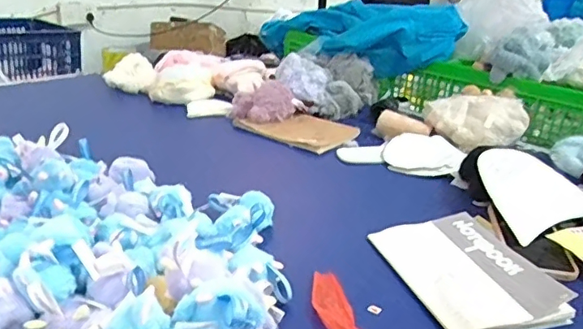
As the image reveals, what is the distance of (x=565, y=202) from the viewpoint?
0.771 m

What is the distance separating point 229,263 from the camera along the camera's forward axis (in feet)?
1.757

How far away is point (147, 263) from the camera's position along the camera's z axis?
0.531 meters

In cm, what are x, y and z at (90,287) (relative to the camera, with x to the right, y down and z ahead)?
(-18.6, 11.4, 48.9)

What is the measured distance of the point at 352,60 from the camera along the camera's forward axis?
1189 millimetres

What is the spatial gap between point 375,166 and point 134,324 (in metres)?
0.555

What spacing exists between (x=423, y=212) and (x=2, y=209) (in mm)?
555

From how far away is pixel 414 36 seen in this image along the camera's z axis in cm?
110.9

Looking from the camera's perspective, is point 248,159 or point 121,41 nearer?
point 248,159

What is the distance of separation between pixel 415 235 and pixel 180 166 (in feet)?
1.373

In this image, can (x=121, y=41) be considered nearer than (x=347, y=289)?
No

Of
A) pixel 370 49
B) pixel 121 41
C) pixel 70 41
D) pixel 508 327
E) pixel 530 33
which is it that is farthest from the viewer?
pixel 121 41

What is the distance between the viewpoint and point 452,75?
112.6cm

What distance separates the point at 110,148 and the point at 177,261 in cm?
57.9

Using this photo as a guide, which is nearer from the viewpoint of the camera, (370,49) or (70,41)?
(370,49)

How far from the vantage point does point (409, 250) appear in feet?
2.059

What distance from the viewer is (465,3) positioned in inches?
46.89

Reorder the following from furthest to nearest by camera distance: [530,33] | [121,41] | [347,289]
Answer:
[121,41], [530,33], [347,289]

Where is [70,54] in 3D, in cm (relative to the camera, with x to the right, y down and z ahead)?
(-75.3, -37.2, 182.2)

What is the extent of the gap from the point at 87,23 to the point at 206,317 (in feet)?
6.769

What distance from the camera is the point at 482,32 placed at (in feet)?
3.866

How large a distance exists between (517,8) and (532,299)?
80.2 cm

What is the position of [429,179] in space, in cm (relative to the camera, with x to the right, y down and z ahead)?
(22.0, 2.5, 85.6)
